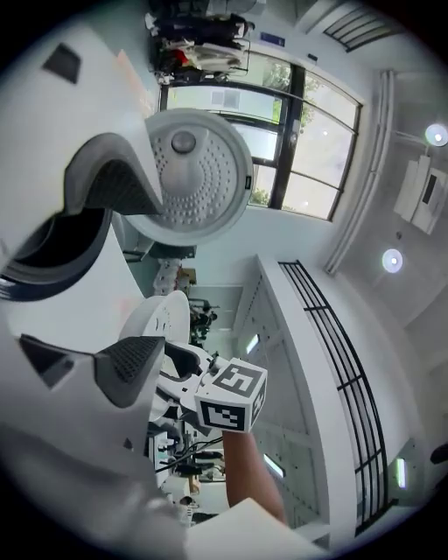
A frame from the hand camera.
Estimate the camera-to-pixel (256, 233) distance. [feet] Roughly 11.1 feet from the viewpoint.
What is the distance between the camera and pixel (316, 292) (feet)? Somewhere near 10.6 feet.
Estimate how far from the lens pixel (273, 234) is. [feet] I'd estimate 11.3 feet.
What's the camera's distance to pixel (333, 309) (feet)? About 9.3 feet from the camera.
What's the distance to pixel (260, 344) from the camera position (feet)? Close to 13.6 feet.
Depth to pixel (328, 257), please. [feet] About 13.3 feet from the camera.
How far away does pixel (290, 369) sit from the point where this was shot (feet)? Roughly 7.7 feet.
